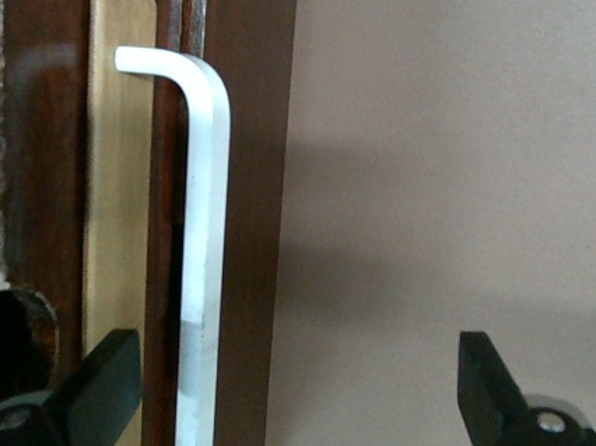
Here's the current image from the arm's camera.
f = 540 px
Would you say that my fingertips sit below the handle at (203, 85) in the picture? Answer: yes
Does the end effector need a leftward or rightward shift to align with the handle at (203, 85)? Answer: left
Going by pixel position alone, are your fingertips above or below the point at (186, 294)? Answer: below
